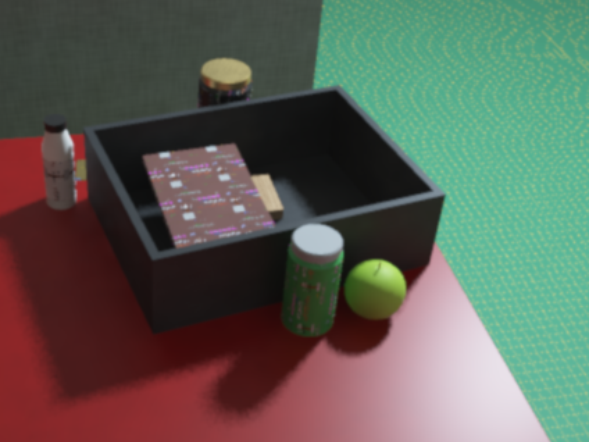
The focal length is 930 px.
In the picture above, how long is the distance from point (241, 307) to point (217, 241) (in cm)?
11.7

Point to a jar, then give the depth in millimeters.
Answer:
(311, 280), 1090 millimeters

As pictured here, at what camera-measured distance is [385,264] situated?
1.171 meters

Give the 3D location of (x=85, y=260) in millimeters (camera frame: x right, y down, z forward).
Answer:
(-280, 53, 1231)

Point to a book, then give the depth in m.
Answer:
[206,195], 1.241 m

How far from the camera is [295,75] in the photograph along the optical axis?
1884 millimetres

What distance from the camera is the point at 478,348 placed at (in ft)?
3.825

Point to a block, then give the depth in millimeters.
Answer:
(268,196), 1347 millimeters

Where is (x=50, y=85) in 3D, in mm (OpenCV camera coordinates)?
(-467, -260, 1761)

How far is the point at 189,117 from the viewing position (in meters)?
1.323

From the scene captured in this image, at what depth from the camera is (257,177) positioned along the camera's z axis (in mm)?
1383

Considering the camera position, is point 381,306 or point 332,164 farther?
point 332,164

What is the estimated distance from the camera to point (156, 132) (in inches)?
51.70

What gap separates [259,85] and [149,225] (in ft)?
2.157

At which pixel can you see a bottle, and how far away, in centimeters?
(59, 163), 126.6 centimeters

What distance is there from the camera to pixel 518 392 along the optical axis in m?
1.112

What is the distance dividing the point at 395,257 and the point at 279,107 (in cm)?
30.2

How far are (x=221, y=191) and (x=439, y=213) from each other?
29.2 centimetres

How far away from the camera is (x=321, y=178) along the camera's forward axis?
1.426 meters
